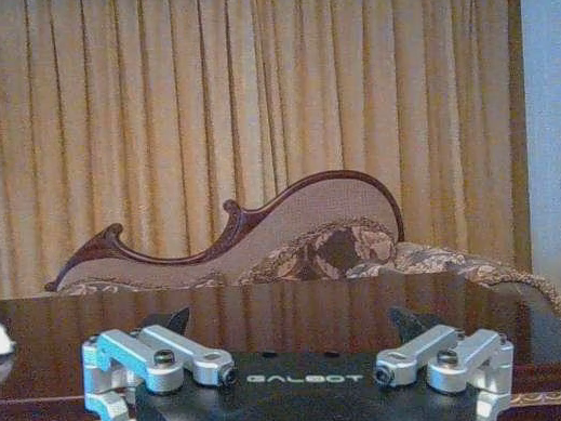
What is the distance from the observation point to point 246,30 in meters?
2.47

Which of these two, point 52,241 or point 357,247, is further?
point 52,241

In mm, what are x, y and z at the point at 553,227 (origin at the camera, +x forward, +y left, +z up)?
(2031, -1302, -83)

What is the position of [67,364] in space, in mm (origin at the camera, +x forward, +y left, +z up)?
(478, 247, -178)

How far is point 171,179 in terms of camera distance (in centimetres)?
250.7

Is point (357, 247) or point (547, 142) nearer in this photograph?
point (357, 247)

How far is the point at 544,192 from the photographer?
2.10 metres

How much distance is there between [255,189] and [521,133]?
65.20 inches

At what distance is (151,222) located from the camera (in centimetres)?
251.2

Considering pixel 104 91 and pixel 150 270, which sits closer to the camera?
pixel 150 270

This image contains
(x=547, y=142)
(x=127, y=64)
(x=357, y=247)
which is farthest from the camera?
(x=127, y=64)

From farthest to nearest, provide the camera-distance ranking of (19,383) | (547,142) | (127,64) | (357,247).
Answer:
(127,64), (547,142), (357,247), (19,383)

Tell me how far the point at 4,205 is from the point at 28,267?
400 millimetres

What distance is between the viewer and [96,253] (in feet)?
6.47

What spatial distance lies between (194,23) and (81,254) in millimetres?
1480

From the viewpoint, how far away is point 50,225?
2502 millimetres

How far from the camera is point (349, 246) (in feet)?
5.69

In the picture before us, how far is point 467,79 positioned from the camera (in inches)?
102.28

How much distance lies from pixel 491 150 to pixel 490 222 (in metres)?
0.44

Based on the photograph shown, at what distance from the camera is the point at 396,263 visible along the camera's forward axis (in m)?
1.70

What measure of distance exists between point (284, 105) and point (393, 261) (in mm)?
1250

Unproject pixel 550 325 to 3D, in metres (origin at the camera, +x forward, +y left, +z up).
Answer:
(0.527, -0.335, -0.143)

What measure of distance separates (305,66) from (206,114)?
656 mm
